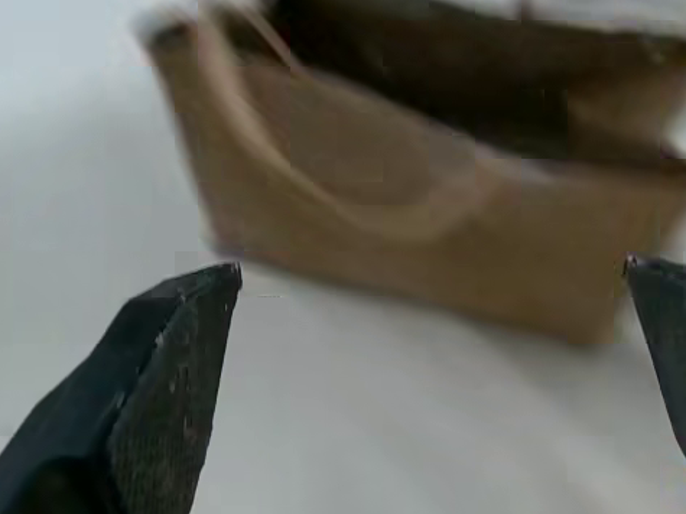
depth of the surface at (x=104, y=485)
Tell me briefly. The surface at (x=104, y=485) sits about 6.0 cm away.
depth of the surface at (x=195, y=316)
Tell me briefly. The surface at (x=195, y=316) sits about 8.1 cm away.
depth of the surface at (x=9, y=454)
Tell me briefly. The surface at (x=9, y=454) sits about 5.9 cm away.
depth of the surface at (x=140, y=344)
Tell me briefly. The surface at (x=140, y=344) sits about 6.9 cm away.
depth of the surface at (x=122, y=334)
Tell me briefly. The surface at (x=122, y=334) sits about 7.2 cm away.
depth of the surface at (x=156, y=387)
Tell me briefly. The surface at (x=156, y=387) sits about 6.8 cm away.
